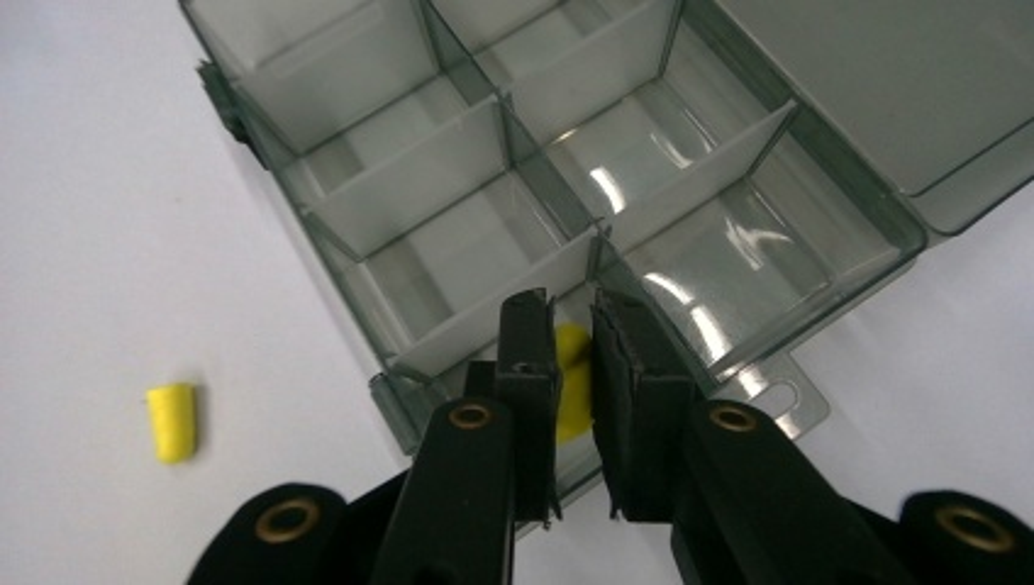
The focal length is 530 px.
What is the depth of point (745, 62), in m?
0.150
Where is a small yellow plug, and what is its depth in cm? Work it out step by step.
Location: (169, 398)
Edge pixels: (170, 386), (170, 461)
Size in the image = 461 − 386 = 75 px
True size ≈ 2.3 cm
Depth = focal length × true size ÷ size in the image = 530 × 2.3 ÷ 75 = 16.3 cm
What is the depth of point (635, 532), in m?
0.154
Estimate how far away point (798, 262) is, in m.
0.169
